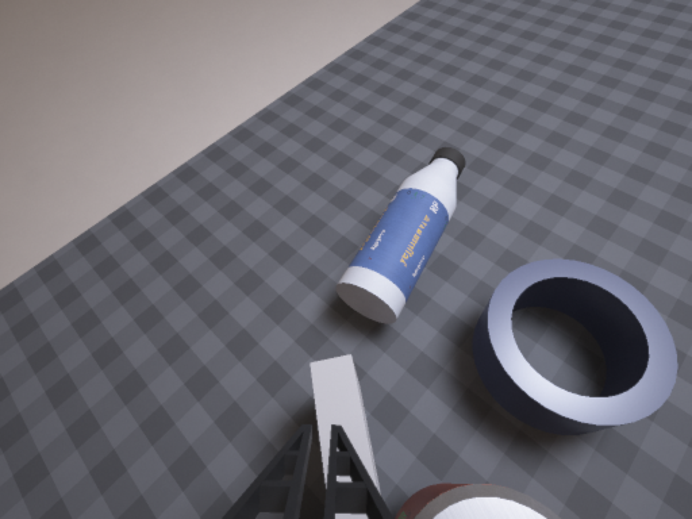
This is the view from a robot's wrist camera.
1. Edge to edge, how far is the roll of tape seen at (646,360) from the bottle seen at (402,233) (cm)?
5.1
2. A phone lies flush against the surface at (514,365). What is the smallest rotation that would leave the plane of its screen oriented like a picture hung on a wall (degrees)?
89
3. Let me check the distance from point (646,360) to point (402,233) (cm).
16.4
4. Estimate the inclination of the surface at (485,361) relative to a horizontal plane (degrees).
90
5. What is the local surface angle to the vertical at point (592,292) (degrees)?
1
